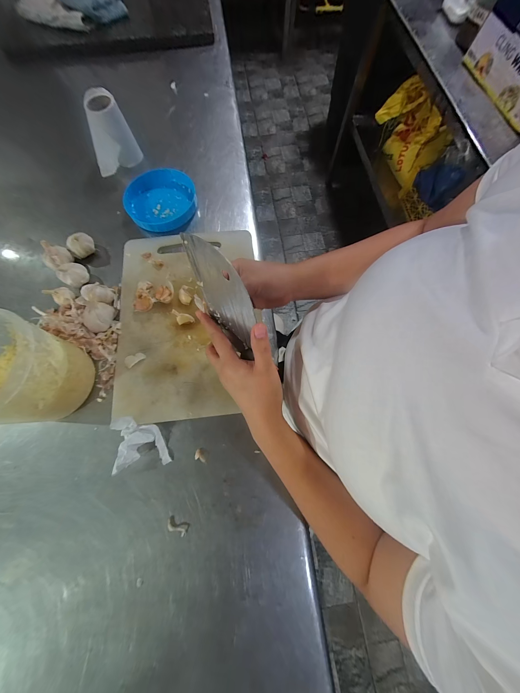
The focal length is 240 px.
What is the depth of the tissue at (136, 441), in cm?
34.4
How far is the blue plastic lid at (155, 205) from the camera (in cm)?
48.8
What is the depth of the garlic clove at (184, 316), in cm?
39.9
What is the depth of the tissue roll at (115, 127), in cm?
49.9
